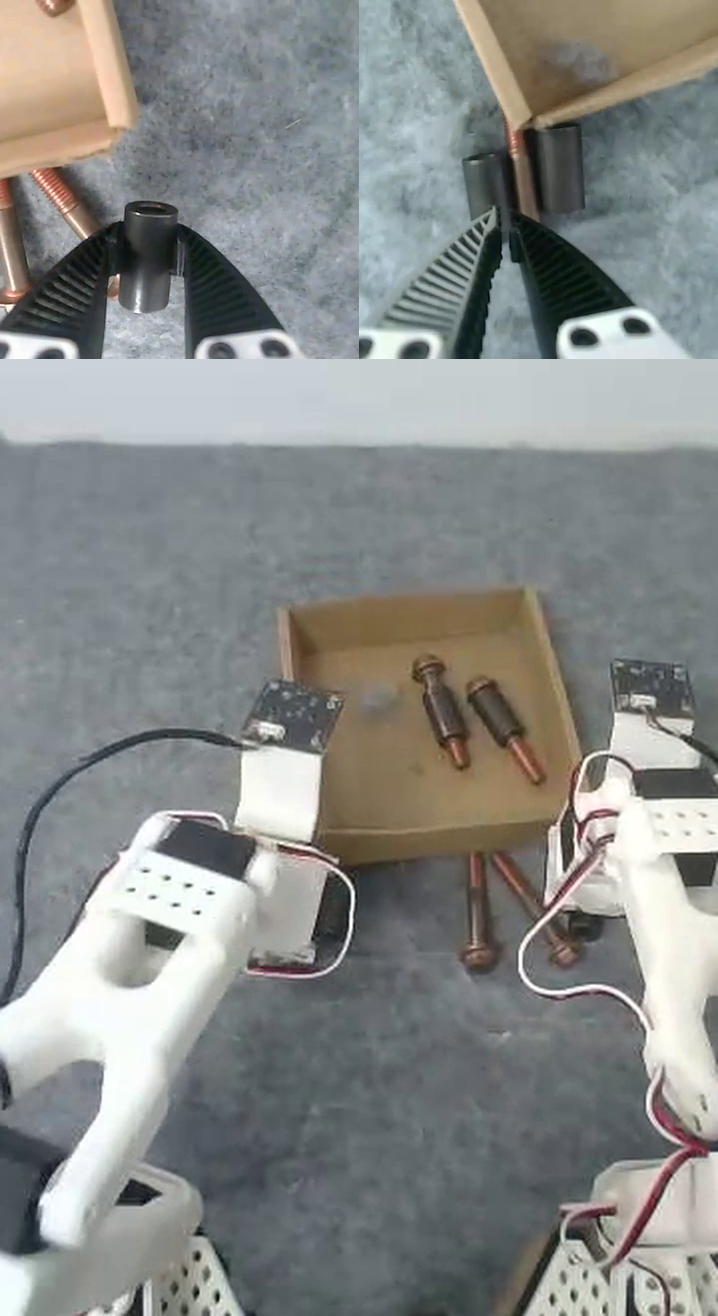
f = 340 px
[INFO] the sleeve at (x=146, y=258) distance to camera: 11 cm
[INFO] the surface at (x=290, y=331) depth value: 16 cm
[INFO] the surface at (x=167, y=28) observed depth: 12 cm
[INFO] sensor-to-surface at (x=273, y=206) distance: 14 cm
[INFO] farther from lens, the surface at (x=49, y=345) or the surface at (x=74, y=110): the surface at (x=74, y=110)
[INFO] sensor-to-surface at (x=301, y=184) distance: 13 cm
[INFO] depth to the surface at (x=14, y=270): 14 cm
